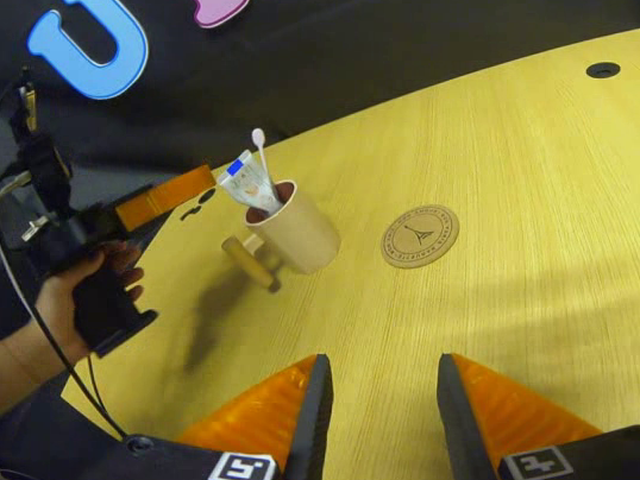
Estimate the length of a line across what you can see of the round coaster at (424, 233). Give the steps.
Physical span ≈ 8.8 cm
Edge pixels: (383, 255), (456, 218)
Apparent span = √((456 − 383)² + (255 − 218)²) = 82 px
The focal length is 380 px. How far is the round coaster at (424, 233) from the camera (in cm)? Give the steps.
Distance = focal length × physical span / apparent span = 380 × 8.8 / 82 = 40.8 cm
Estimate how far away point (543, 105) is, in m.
0.471
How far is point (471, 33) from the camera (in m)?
0.580
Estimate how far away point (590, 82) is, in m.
0.453
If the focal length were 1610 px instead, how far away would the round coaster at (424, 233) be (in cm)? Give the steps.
Distance = focal length × physical span / apparent span = 1610 × 8.8 / 82 = 172.8 cm
